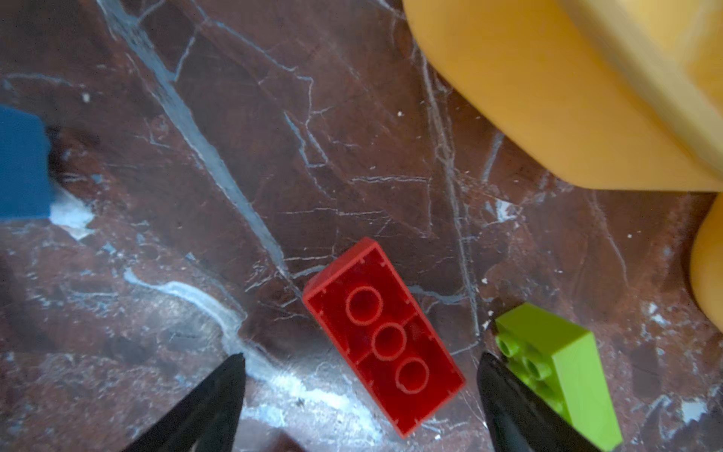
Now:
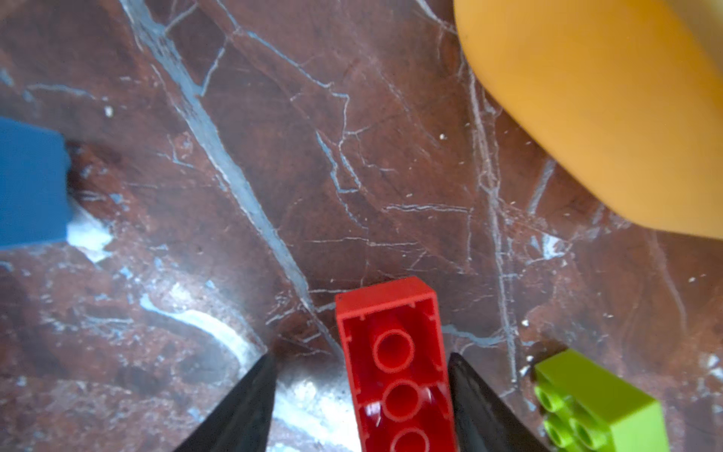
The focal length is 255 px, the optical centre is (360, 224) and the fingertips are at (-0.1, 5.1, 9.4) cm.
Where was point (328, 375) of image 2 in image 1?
[305, 337]
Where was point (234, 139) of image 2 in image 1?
[207, 120]
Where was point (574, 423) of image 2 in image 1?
[525, 360]
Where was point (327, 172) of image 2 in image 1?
[295, 149]
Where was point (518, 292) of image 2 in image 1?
[476, 252]
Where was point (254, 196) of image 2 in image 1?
[229, 172]
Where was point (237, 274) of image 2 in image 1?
[215, 246]
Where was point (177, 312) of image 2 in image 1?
[160, 284]
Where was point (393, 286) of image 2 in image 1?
[356, 248]
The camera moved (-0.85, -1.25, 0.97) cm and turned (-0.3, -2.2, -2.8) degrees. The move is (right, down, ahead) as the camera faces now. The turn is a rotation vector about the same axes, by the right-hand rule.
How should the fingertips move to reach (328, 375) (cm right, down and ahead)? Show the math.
Match in image 1: (305, 337)
Lens distortion: small
Corrected for the turn = (305, 337) rotated by (0.3, 2.2, 2.8) degrees = (310, 332)
Shift in y = 332 - 375 = -43 px
Pixels from centre = 332 - 224 = 108 px
Depth = (focal length * move down - pixels from centre * move ahead) / shift = (255 * (-1.25) - 108 * 0.97) / (-43) = (-318.75 - 104.76) / (-43) = -423.51 / (-43) = 9.8 cm
Right of the camera ≈ -1.3 cm
Down from the camera ≈ 5.5 cm
Offset = (right, down, depth) - fingertips = (-1.3, 5.5, 9.8) - (-0.1, 5.1, 9.4) = (-1.2, 0.4, 0.4) cm
Between the fingers? yes
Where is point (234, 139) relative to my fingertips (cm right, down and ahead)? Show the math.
Match in image 1: (207, 120)
Lens distortion: small
Corrected for the turn = (207, 120) rotated by (0.3, 2.2, 2.8) degrees = (225, 114)
Shift in y = 114 - 139 = -25 px
Pixels from centre = 114 - 224 = -110 px
Depth = (focal length * move down - pixels from centre * move ahead) / shift = (255 * (-1.25) - (-110) * 0.97) / (-25) = (-318.75 - (-106.7)) / (-25) = -212.05 / (-25) = 8.5 cm
Right of the camera = (x - centre x) * depth / focal length = (234 - 360) * 8.5 / 255 = -4.2 cm
Down from the camera = (y - centre y) * depth / focal length = (139 - 224) * 8.5 / 255 = -2.8 cm
Offset = (right, down, depth) - fingertips = (-4.2, -2.8, 8.5) - (-0.1, 5.1, 9.4) = (-4.1, -7.9, -0.9) cm
Between the fingers? no
